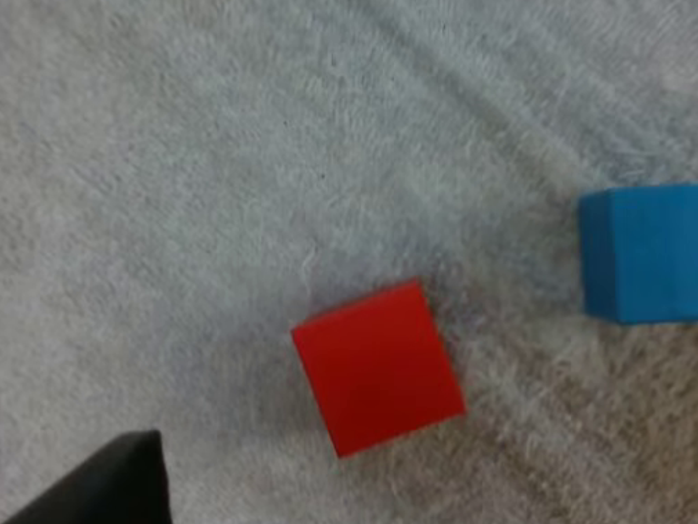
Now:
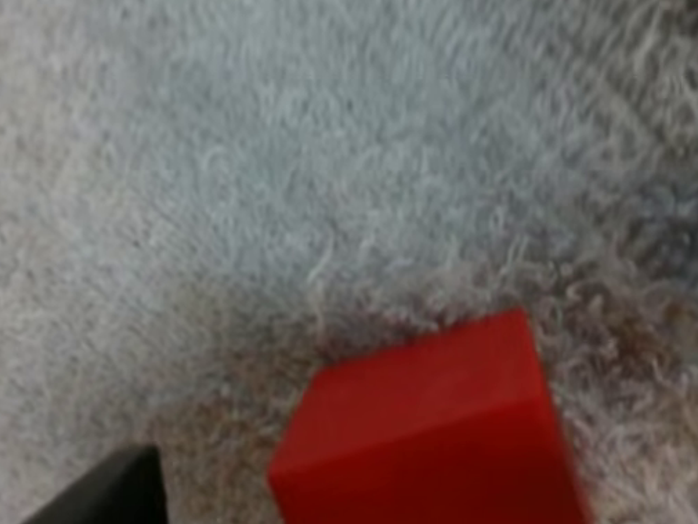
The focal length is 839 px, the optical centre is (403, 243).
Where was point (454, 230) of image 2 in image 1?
[379, 238]
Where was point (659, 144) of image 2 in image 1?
[482, 192]
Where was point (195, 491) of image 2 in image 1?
[237, 393]
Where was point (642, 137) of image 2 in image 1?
[472, 189]
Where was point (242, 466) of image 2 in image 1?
[264, 375]
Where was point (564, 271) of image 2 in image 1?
[437, 255]
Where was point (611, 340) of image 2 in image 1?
[464, 292]
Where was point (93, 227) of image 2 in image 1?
[187, 242]
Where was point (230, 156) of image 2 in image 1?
[260, 204]
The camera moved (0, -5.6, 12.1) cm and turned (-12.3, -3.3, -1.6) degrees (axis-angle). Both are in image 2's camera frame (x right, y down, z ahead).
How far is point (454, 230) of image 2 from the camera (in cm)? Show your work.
Match in image 1: (379, 238)
Lens distortion: small
Without the rotation = (379, 238) rotated by (12.3, 3.3, 1.6) degrees = (430, 55)
Disparity in y = 55 - 230 = -175 px
Pixels from centre = 55 - 243 = -188 px
Depth = (focal length · move down - pixels from centre · move ahead) / disparity = (839 · (-5.6) - (-188) · 12.1) / (-175) = (-4698.4 - (-2274.8)) / (-175) = -2423.6 / (-175) = 13.8 cm
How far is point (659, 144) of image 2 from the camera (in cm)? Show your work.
Match in image 1: (482, 192)
Lens distortion: small
Without the rotation = (482, 192) rotated by (12.3, 3.3, 1.6) degrees = (539, 8)
Disparity in y = 8 - 144 = -136 px
Pixels from centre = 8 - 243 = -235 px
Depth = (focal length · move down - pixels from centre · move ahead) / disparity = (839 · (-5.6) - (-235) · 12.1) / (-136) = (-4698.4 - (-2843.5)) / (-136) = -1854.9 / (-136) = 13.6 cm
